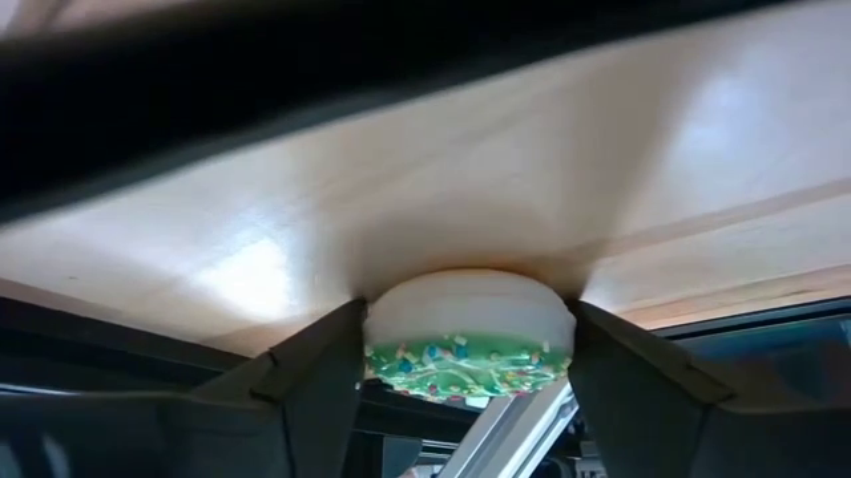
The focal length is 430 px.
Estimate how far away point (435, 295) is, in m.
0.088
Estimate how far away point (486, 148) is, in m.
0.060
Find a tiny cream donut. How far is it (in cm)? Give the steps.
Position in the image: (468, 329)
Edge pixels: (366, 340), (573, 326)
Apparent size = sqrt((573 - 366)^2 + (340 - 326)^2) = 207 px
Real size ≈ 4.4 cm
Distance = focal length * real size / apparent size = 430 * 4.4 / 207 = 9.1 cm
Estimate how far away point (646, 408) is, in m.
0.070
